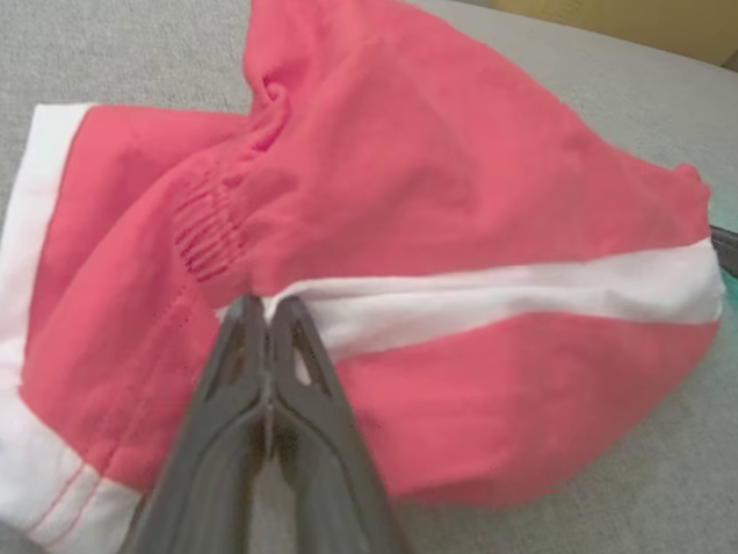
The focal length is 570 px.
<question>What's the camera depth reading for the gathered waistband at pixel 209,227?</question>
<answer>11.0 cm</answer>
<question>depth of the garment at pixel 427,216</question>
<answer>12.3 cm</answer>
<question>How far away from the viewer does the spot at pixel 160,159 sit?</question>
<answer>14.8 cm</answer>
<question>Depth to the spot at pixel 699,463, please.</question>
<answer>21.2 cm</answer>
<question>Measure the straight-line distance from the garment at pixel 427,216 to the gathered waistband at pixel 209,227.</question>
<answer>4.6 cm</answer>
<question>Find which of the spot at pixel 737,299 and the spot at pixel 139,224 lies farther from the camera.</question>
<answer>the spot at pixel 737,299</answer>
